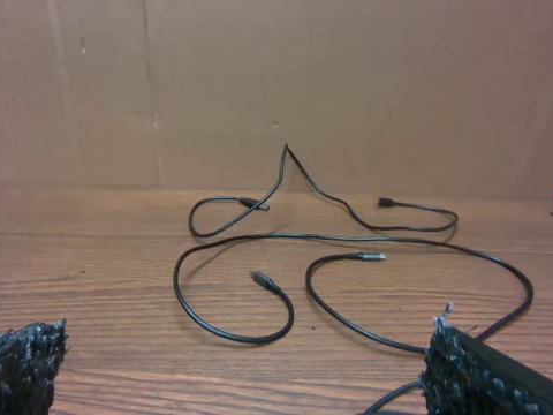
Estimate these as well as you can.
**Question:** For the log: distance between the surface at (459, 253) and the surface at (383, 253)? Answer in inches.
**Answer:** About 3.8 in.

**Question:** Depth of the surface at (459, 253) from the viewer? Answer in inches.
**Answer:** About 19.0 in.

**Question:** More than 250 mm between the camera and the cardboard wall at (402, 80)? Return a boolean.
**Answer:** True

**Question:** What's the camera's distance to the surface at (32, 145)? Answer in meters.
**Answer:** About 0.593 m.

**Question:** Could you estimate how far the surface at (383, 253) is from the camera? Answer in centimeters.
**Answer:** About 47.4 cm.

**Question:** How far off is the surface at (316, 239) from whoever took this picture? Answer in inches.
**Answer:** About 19.5 in.

